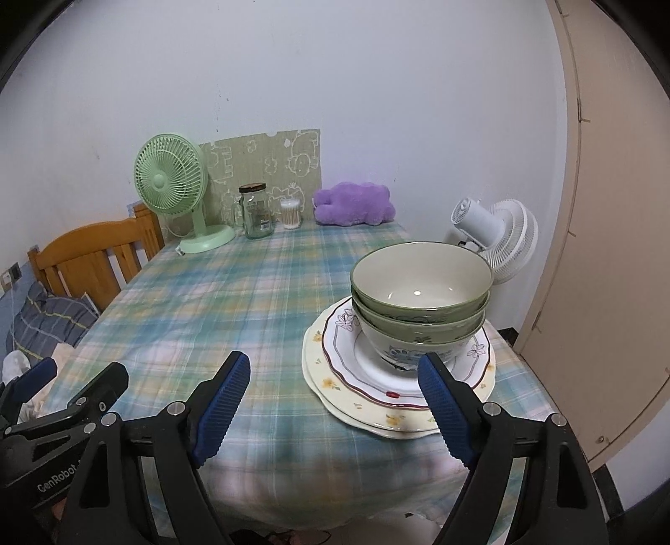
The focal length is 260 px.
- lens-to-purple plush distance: 68 cm.
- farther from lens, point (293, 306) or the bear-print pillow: Bear-print pillow not visible.
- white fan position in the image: (494, 235)
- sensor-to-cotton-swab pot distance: 69 cm.
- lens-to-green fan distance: 48 cm.
